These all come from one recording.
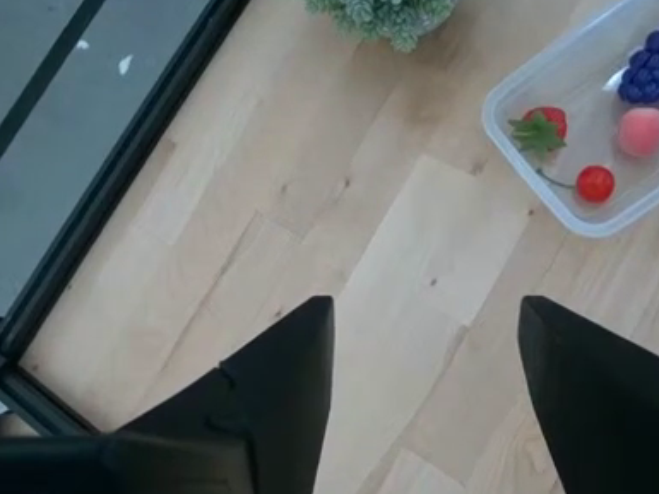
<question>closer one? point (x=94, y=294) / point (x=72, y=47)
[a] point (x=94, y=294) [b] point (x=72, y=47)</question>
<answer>a</answer>
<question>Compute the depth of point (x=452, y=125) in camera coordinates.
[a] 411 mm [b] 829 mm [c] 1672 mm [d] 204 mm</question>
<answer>a</answer>
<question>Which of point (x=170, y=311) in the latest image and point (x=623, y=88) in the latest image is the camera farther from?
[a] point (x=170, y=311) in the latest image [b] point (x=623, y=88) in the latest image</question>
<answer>a</answer>
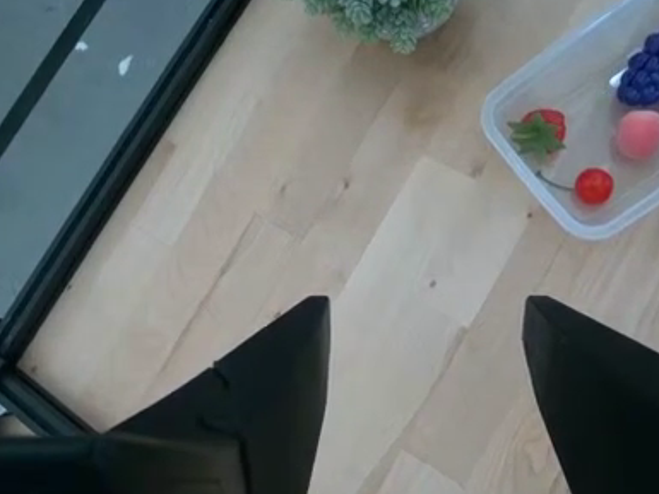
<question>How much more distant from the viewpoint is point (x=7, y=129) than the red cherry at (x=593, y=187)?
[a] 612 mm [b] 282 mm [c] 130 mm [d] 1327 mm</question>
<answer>d</answer>
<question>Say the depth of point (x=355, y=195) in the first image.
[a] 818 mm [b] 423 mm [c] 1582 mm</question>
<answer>b</answer>
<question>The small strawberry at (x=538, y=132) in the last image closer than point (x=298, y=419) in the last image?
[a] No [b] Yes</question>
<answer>a</answer>
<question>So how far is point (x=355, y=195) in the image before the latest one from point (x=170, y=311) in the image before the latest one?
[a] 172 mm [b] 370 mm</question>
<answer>a</answer>
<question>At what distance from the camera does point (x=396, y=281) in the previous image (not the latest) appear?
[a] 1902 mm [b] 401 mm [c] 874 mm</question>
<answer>b</answer>
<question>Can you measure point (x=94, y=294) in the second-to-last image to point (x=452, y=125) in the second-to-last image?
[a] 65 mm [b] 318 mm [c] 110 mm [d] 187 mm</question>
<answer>b</answer>
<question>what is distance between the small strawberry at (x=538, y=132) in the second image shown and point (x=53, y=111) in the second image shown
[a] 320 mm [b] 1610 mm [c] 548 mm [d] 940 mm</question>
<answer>b</answer>
